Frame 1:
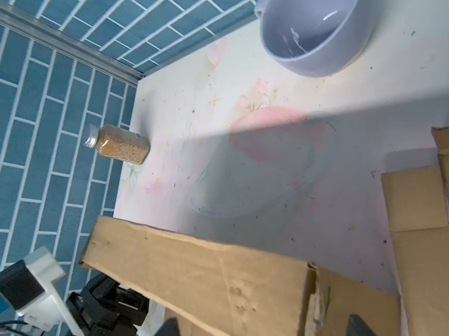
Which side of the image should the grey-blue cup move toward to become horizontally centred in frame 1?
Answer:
left
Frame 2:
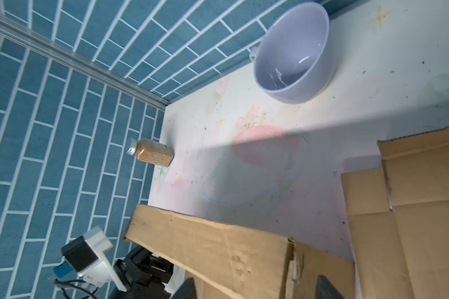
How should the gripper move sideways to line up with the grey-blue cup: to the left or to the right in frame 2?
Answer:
right
